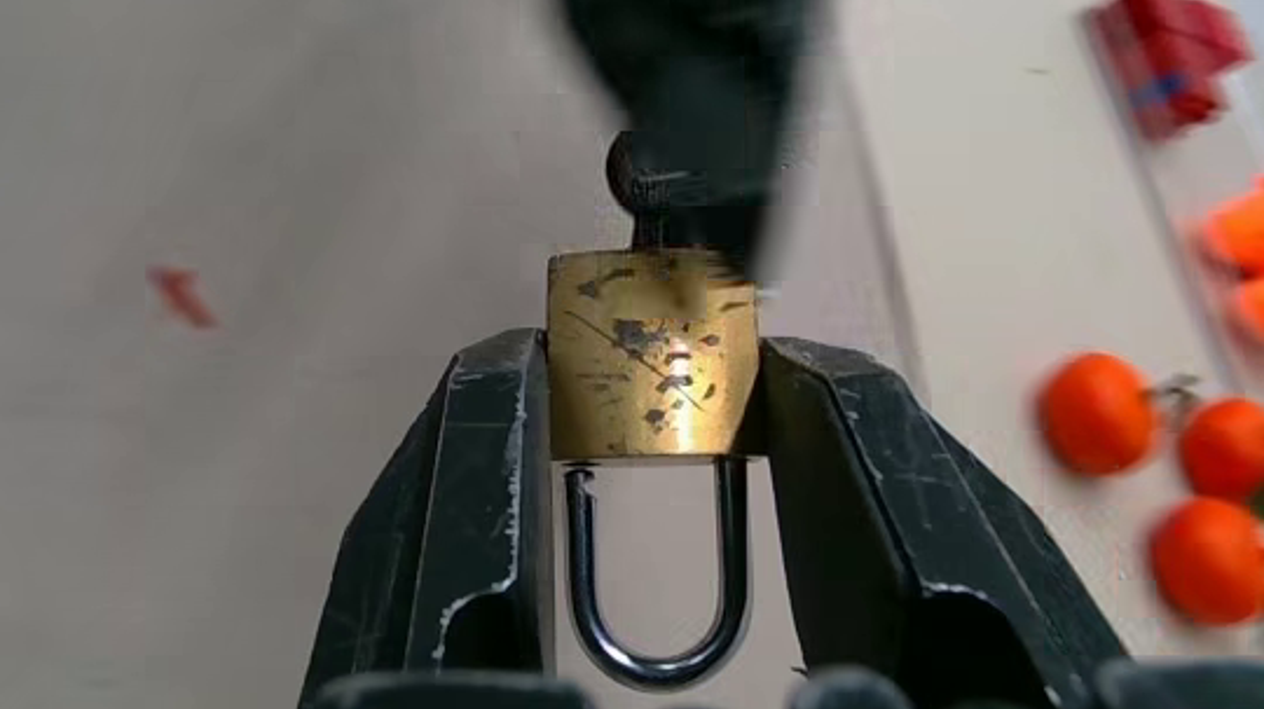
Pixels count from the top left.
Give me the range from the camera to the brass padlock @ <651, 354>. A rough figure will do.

4 inches

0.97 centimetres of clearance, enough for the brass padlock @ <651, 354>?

no

